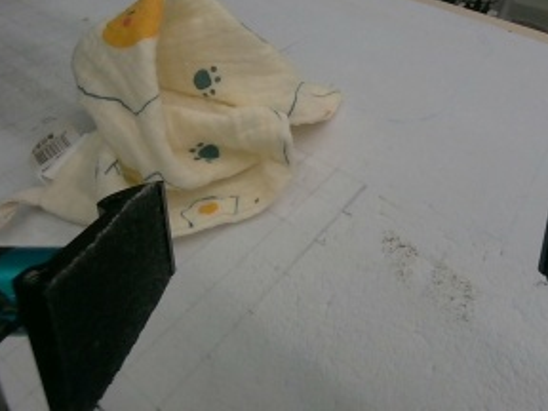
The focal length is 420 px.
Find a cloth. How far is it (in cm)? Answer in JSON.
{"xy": [195, 97], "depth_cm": 21.6}
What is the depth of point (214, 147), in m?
0.209
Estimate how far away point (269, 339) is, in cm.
16.5
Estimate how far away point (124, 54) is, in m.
0.178
